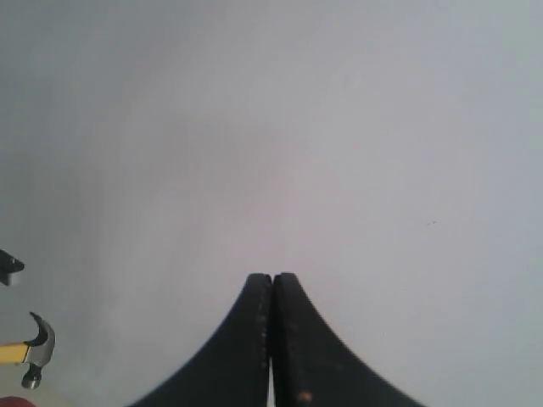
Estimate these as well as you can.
Of the pair the point at (276, 313) and the point at (517, 315), the one farther out is the point at (517, 315).
The point at (413, 225) lies at roughly 64.7 cm from the camera.
In the depth comparison of the point at (491, 252) and the point at (167, 271), the closer one is the point at (491, 252).
The distance from the point at (167, 271) to the point at (461, 333) is 50.7 cm.
Between the point at (461, 333) and the point at (329, 69), the lens is nearest to the point at (461, 333).
